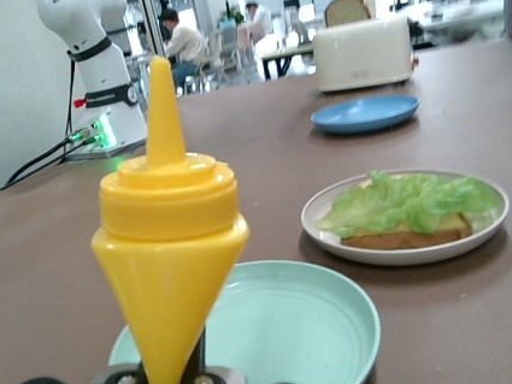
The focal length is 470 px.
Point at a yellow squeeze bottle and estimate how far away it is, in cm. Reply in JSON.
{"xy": [170, 237], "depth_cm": 11.8}
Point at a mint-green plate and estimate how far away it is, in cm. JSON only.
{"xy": [290, 322], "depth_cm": 37.3}
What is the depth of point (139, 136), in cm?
116.3
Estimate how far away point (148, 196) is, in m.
0.117
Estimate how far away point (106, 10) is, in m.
1.086
